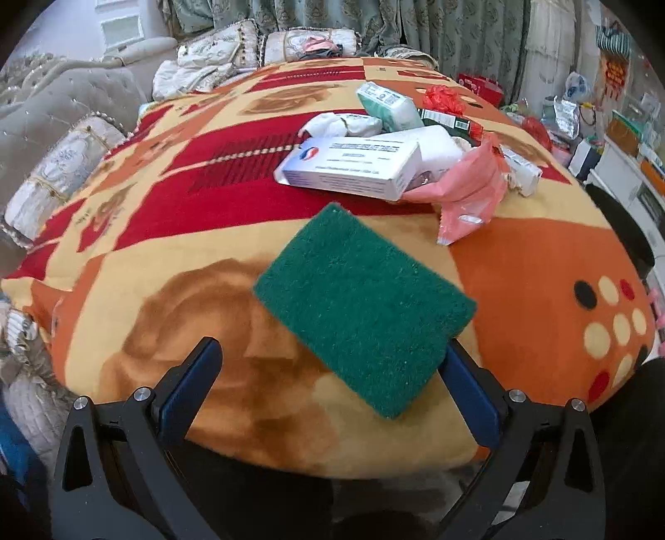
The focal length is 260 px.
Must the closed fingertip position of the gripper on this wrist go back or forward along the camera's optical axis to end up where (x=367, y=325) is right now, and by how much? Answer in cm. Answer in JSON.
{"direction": "back", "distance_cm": 2.1}

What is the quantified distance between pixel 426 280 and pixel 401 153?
0.300ft

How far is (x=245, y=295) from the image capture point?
0.512 feet

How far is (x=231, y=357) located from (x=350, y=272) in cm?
8.1

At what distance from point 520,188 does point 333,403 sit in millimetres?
260

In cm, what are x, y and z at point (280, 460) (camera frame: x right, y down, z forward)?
(-2.4, 9.5, 10.1)

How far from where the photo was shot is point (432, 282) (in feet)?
0.360

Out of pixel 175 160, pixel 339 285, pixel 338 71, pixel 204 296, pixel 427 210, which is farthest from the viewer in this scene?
pixel 338 71

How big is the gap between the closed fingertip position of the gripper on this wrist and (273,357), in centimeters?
3.2

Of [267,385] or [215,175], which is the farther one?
[215,175]

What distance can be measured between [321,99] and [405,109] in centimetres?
26.8

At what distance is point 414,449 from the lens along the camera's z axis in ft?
0.323

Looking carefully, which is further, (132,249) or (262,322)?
(132,249)

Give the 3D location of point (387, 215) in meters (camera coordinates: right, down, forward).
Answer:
(0.045, -0.043, 0.191)

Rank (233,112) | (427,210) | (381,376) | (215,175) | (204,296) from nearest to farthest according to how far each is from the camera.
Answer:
(381,376), (204,296), (427,210), (215,175), (233,112)

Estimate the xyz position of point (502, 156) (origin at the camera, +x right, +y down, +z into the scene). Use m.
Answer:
(0.121, -0.080, 0.134)

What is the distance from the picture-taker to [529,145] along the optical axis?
285mm

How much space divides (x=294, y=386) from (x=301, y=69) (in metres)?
0.900

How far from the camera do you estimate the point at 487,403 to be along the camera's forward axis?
6.2 cm

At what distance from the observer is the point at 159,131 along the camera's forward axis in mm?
541

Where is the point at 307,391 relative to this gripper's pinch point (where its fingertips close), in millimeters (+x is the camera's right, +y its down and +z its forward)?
(-10, 26, -11)

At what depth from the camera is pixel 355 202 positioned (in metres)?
0.201

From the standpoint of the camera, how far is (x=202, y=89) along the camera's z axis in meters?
1.083

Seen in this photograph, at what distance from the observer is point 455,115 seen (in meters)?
0.272

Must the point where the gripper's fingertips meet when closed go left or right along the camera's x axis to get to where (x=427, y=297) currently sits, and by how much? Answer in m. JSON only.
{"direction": "right", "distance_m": 0.044}

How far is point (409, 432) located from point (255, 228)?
0.567ft

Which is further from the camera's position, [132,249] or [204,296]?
[132,249]
